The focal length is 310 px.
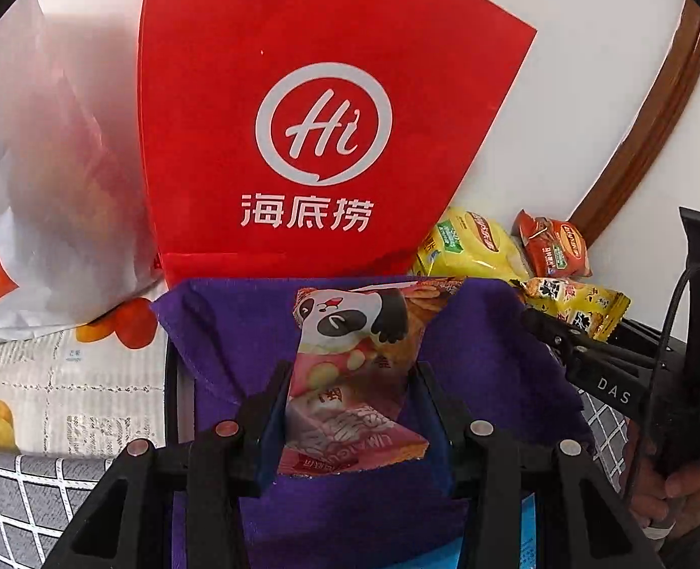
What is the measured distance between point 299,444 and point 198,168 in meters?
0.16

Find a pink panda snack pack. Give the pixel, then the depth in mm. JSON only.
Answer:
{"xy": [354, 367], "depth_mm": 94}

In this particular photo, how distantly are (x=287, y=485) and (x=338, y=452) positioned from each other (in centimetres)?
11.1

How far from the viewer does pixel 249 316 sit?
23.4 cm

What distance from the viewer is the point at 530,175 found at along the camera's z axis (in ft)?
1.30

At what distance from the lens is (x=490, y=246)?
354 millimetres

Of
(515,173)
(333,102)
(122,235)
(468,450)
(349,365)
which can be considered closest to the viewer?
(468,450)

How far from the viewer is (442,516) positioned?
6.21 inches

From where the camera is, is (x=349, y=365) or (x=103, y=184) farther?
(x=103, y=184)

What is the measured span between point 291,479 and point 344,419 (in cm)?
11.8

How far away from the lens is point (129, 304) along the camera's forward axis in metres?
0.22

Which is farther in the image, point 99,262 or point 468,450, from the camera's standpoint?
point 99,262

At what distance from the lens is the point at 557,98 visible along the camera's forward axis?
0.29 meters

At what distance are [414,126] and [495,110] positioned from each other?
0.205 ft

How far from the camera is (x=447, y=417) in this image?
0.08 m

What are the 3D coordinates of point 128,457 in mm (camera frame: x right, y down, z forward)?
(-57, 44, 56)

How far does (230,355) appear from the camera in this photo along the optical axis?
0.705 feet

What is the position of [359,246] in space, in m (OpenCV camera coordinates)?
(0.007, -0.030, 0.250)
